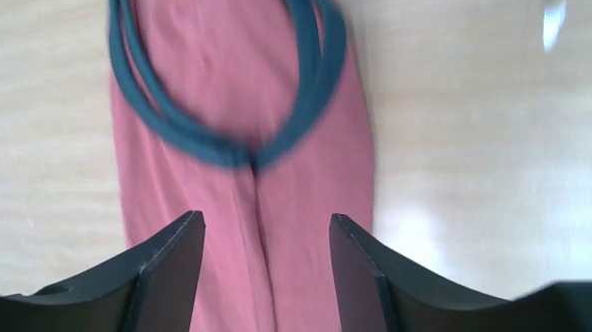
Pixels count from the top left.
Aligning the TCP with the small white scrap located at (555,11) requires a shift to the right.
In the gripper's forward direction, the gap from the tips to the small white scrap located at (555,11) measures 117mm.
